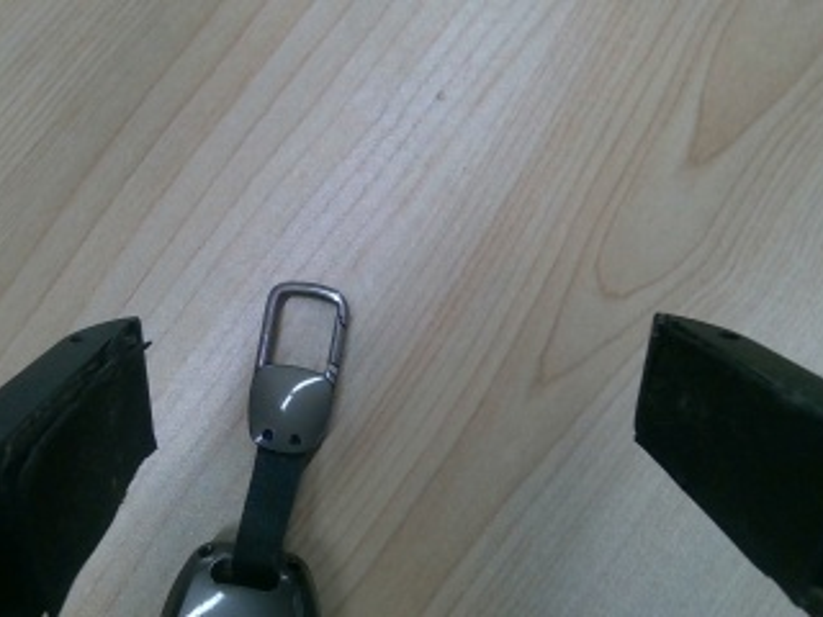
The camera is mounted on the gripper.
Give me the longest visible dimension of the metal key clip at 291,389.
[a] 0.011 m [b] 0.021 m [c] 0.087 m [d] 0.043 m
[d]
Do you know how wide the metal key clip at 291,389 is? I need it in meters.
0.020 m.
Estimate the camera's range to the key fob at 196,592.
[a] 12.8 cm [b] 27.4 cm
[a]
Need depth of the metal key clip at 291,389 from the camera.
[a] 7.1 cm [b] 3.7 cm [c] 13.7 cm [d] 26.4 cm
[c]
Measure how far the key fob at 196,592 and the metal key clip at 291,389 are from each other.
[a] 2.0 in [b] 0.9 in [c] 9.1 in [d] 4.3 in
[a]
